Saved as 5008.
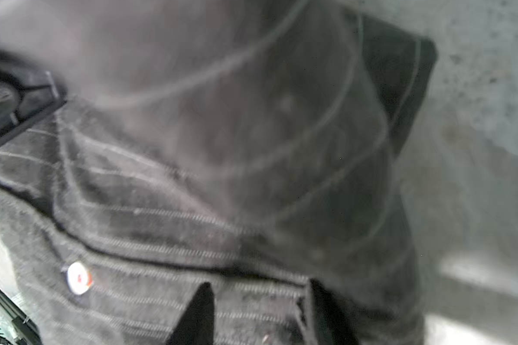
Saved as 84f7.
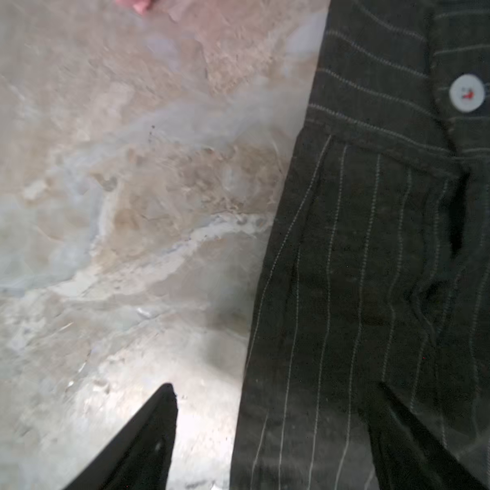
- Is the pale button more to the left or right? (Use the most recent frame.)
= right
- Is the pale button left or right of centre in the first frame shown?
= left
